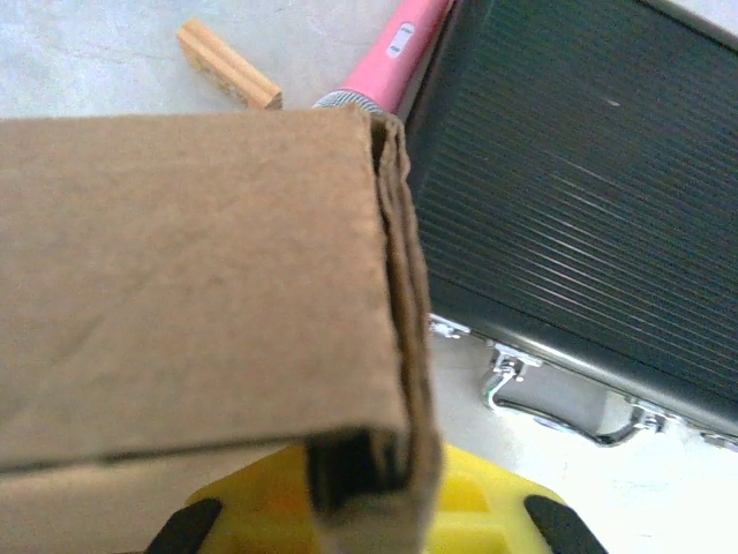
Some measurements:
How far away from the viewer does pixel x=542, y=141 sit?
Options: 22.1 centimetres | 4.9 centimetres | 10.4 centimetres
22.1 centimetres
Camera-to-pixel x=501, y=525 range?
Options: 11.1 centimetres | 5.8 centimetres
5.8 centimetres
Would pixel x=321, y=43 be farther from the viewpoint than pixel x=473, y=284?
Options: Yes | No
Yes
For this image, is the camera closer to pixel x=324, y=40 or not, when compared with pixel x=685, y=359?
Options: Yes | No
No
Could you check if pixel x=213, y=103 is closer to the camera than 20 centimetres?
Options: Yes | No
No
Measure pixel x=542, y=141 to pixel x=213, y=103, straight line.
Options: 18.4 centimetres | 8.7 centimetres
18.4 centimetres
